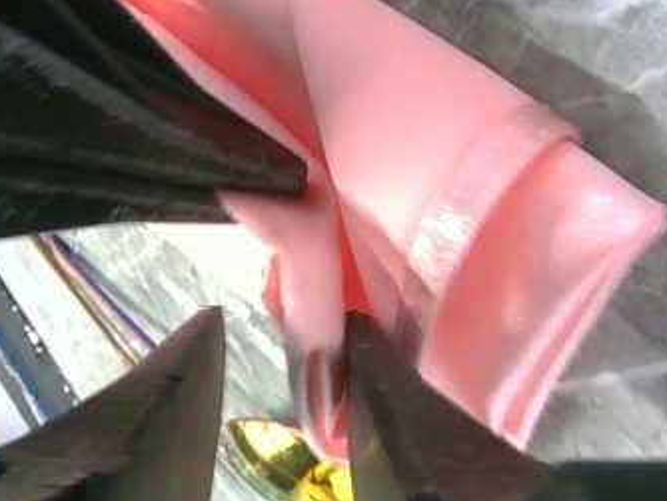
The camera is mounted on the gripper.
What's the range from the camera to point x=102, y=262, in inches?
~12.7in
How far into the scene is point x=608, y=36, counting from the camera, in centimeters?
~12.3cm
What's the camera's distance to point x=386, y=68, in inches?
~5.5in
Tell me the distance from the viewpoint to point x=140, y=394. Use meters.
~0.099m
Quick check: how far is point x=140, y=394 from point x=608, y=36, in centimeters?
~8.8cm
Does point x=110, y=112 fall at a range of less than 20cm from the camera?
yes
